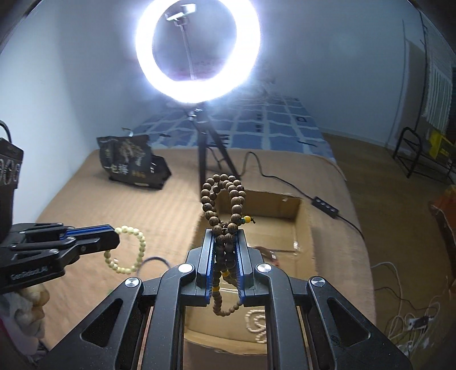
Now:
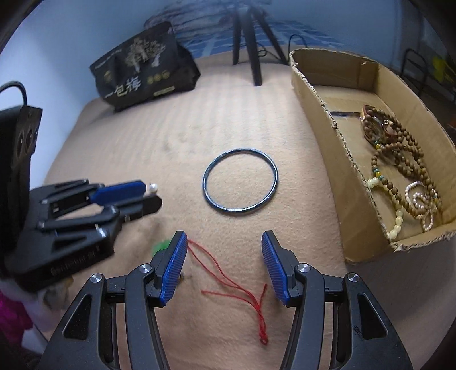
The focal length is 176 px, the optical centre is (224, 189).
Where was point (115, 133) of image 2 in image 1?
[104, 204]
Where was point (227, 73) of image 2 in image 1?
[188, 182]
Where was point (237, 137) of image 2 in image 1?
[163, 248]
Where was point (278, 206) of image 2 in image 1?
hidden
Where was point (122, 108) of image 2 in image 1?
[114, 179]
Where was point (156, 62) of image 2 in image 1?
[138, 163]
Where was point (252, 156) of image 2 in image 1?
[164, 264]
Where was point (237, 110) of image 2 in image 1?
[173, 226]
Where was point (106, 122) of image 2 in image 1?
[102, 186]
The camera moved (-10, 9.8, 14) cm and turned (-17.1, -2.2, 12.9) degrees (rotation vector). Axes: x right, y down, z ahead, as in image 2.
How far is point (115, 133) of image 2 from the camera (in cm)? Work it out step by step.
In image 1: (104, 204)
Lens distortion: too large to triangulate
Depth ≈ 27.8 cm
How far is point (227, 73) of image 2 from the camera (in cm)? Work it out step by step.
In image 1: (188, 182)
Lens distortion: too large to triangulate
Depth ≈ 29.6 cm
